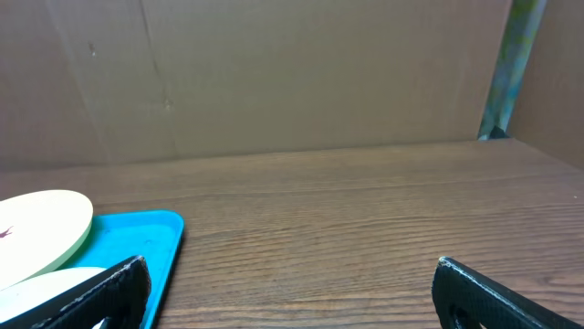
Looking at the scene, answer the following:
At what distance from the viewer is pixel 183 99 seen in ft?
1.860

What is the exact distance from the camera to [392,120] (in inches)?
24.11

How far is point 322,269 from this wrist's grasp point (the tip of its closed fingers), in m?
0.256

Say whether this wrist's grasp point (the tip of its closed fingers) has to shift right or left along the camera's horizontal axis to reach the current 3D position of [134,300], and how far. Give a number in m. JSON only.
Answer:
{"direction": "left", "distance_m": 0.045}

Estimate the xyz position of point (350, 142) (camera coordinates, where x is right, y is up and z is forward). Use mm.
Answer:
(131, 45, 630)

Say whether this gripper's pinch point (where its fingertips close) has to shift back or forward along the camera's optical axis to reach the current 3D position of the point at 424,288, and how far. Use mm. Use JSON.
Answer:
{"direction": "forward", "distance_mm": 208}

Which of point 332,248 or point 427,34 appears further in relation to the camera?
point 427,34

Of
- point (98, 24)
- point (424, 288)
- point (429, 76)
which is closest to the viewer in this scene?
point (424, 288)

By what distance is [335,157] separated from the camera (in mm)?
595

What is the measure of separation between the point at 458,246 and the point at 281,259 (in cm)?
21.4

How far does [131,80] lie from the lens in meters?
0.544

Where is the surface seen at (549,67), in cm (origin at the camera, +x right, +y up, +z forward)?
(48.2, 17.8, 54.2)

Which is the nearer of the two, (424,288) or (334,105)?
(424,288)

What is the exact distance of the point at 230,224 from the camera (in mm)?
416

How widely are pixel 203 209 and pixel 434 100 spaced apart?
1.614ft

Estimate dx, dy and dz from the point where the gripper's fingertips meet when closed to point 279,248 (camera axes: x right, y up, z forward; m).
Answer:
(-0.012, -0.070, 0.274)

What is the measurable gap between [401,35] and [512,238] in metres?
0.376

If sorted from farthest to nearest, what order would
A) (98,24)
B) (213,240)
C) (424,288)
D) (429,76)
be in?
(429,76) > (98,24) > (213,240) > (424,288)

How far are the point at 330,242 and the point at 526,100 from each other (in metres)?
0.537

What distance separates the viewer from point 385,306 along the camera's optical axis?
0.939 feet

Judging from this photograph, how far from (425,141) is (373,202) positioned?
0.909 ft

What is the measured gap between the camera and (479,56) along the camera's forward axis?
55.9cm

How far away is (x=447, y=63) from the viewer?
563 millimetres

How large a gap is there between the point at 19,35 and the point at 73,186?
0.270 meters

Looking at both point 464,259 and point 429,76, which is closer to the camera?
point 464,259

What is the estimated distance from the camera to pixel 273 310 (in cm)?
28.8

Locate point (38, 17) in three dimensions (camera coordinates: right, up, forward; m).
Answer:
(-0.415, 0.241, 0.487)
